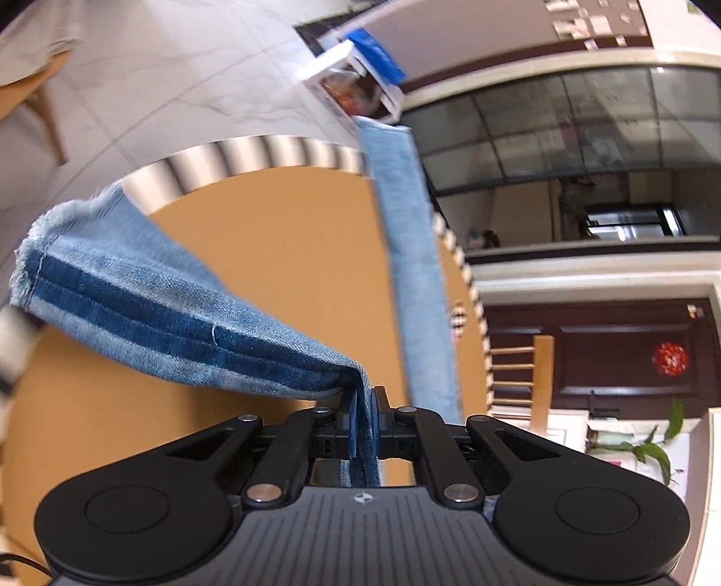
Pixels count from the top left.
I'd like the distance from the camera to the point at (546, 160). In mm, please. 1699 mm
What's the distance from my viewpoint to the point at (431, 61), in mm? 1334 mm
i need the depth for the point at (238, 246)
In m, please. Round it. 0.24 m
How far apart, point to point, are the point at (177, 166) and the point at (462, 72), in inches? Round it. 67 in
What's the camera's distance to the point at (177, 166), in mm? 195 mm
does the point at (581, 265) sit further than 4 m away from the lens no
